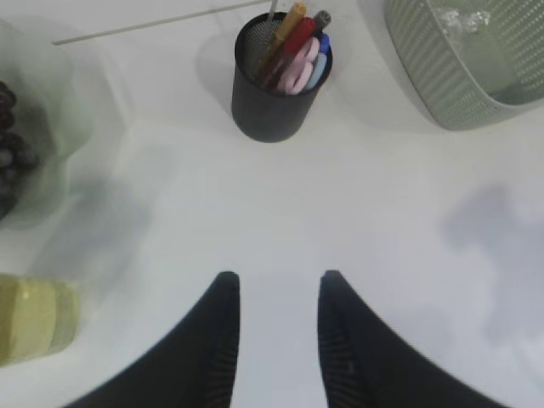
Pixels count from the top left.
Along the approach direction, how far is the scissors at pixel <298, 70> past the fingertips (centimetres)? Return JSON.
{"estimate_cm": 25.5}

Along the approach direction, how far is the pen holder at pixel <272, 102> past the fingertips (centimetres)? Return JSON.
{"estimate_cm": 24.6}

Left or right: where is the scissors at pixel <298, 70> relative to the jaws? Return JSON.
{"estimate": "right"}

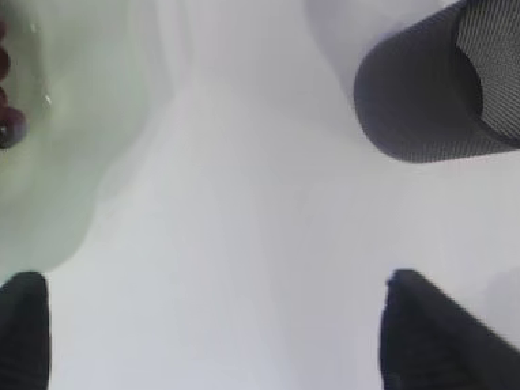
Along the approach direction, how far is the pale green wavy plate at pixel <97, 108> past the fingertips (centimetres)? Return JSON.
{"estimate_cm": 20.8}

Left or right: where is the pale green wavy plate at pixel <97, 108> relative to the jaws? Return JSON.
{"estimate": "left"}

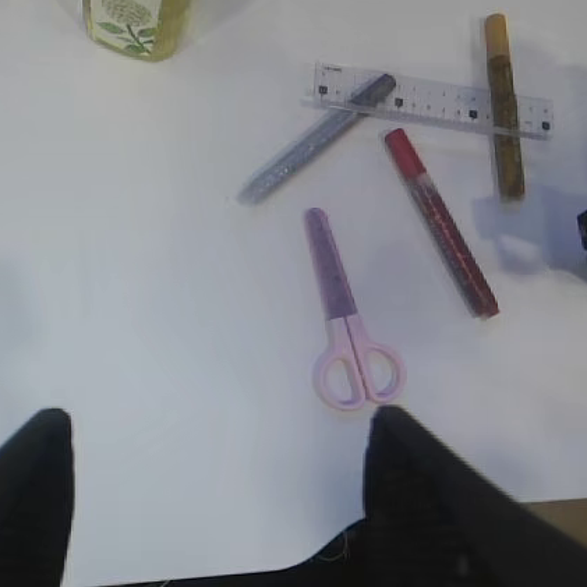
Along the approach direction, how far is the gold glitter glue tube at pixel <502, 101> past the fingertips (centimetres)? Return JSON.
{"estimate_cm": 35.8}

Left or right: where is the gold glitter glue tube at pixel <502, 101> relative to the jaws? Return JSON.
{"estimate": "right"}

